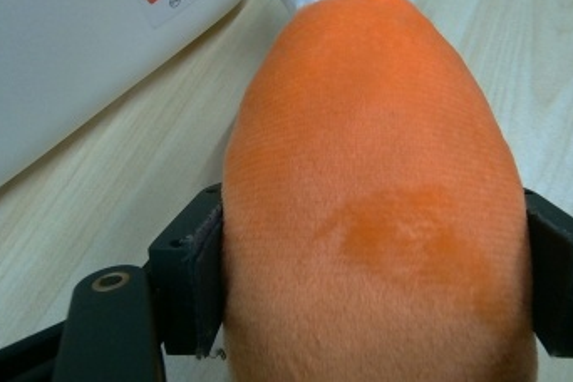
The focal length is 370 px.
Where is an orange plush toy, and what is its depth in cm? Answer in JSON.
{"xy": [371, 198], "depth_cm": 5.9}
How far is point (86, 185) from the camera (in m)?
0.12
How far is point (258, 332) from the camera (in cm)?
6.0
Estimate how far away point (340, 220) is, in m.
0.06
